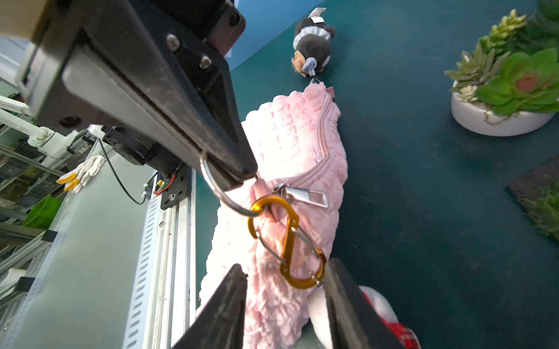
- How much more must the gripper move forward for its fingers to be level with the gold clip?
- Estimated 2.4 centimetres.
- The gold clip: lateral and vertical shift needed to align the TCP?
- 0.6 centimetres right and 0.3 centimetres up to line up with the gold clip.
